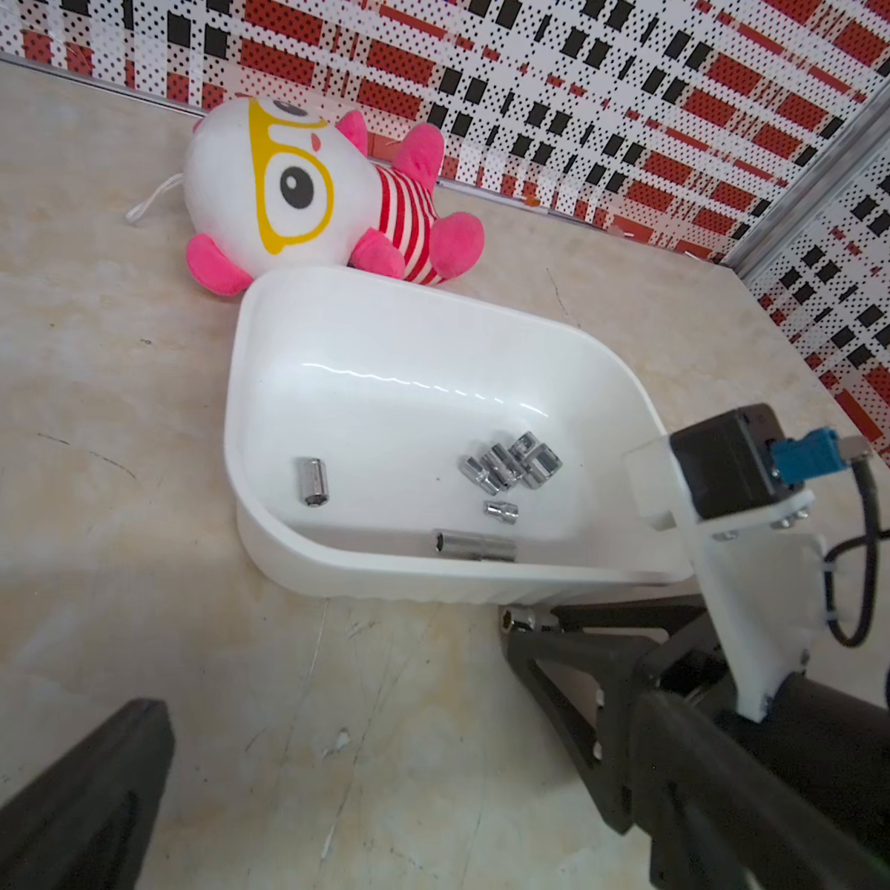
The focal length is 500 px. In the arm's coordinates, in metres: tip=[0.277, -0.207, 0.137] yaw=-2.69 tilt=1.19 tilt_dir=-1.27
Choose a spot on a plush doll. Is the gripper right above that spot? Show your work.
Plush doll: pixel (291, 199)
Going straight down, the gripper lands at: (278, 803)
Gap right in the picture ≈ -0.047 m, ignoring height (the point only appears right of the landing spot because of the viewpoint)
Gap up in the picture ≈ 0.265 m
Picture right, in the arm's axes = (cos(yaw), sin(yaw)) = (cos(-2.69), sin(-2.69)) = (-0.900, -0.436)
Picture up, in the arm's axes = (-sin(yaw), cos(yaw)) = (0.436, -0.900)
Move = gap right · picture right + gap up · picture up = -0.047 · (-0.900, -0.436) + 0.265 · (0.436, -0.900) = (0.158, -0.218) m
New position = tip + move = (0.277, -0.207) + (0.158, -0.218) = (0.435, -0.425) m
Length of the move = √(0.158² + (-0.218)²) = 0.269 m
Lined up (within 0.02 m)? 0.269 ≥ 0.02, so no
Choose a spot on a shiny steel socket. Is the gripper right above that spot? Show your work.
Shiny steel socket: pixel (474, 545)
Going straight down, the gripper lands at: (278, 803)
Gap right in the picture ≈ 0.090 m
Gap up in the picture ≈ 0.114 m
Picture right, in the arm's axes = (cos(yaw), sin(yaw)) = (cos(-2.69), sin(-2.69)) = (-0.900, -0.436)
Picture up, in the arm's axes = (-sin(yaw), cos(yaw)) = (0.436, -0.900)
Move = gap right · picture right + gap up · picture up = 0.090 · (-0.900, -0.436) + 0.114 · (0.436, -0.900) = (-0.031, -0.142) m
New position = tip + move = (0.277, -0.207) + (-0.031, -0.142) = (0.246, -0.349) m
Length of the move = √((-0.031)² + (-0.142)²) = 0.145 m
Lined up (within 0.02 m)? 0.145 ≥ 0.02, so no
